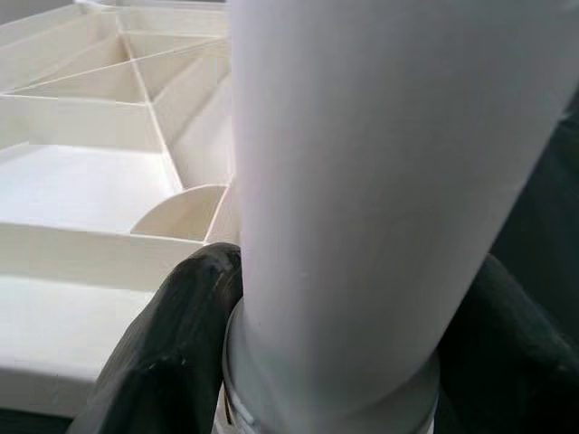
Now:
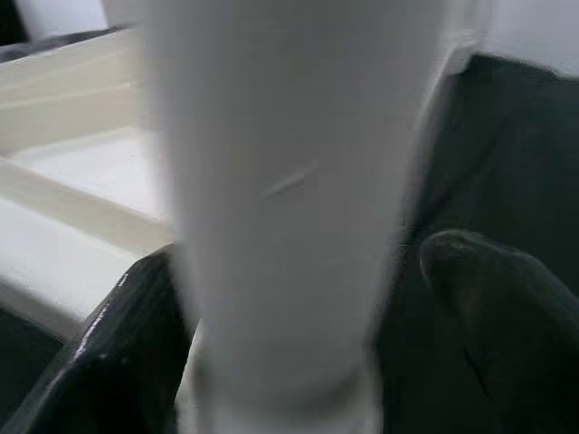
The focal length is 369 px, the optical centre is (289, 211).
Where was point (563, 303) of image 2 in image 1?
on the gripper
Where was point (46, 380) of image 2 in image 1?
on the gripper
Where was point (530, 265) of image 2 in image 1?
on the gripper
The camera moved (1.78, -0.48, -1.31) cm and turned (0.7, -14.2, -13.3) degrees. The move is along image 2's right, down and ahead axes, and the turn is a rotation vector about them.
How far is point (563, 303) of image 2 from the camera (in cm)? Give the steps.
Match in image 1: it moves with the camera, so can't triangulate
Estimated depth ≈ 6.1 cm
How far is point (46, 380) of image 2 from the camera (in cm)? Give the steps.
Match in image 1: it moves with the camera, so can't triangulate
Estimated depth ≈ 5.5 cm
